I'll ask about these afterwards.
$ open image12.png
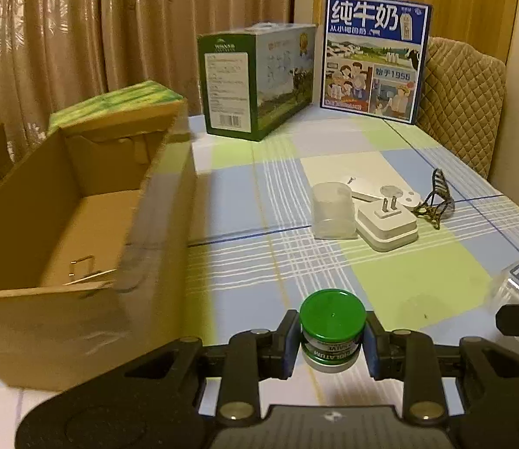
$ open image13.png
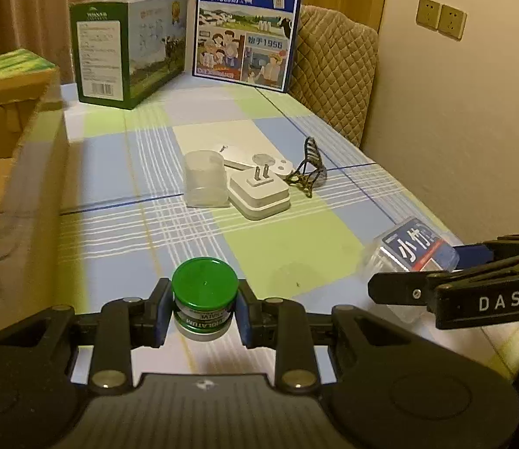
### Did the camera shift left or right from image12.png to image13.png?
right

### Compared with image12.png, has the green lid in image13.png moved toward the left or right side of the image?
left

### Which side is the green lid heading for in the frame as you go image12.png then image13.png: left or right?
left

